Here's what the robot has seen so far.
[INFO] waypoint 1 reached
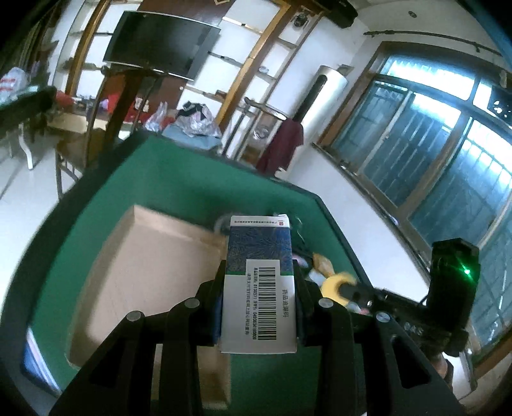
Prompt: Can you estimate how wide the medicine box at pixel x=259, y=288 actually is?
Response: 3.6 cm

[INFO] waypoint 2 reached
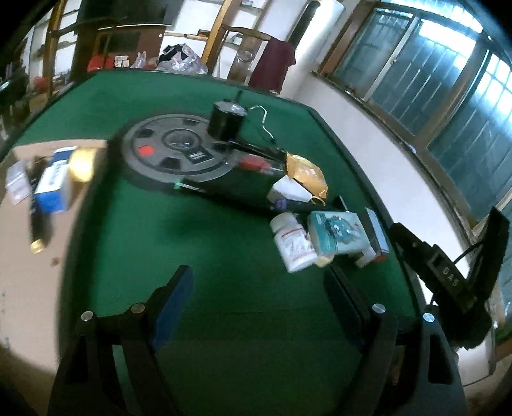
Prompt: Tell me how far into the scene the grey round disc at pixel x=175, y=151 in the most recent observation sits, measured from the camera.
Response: 24.9 cm

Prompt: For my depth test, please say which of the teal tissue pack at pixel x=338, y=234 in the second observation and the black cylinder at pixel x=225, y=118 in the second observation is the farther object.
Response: The black cylinder

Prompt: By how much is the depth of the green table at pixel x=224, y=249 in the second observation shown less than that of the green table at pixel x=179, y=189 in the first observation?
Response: 28.4 cm

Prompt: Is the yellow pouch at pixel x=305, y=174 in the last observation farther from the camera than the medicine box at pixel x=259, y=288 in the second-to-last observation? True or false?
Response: True

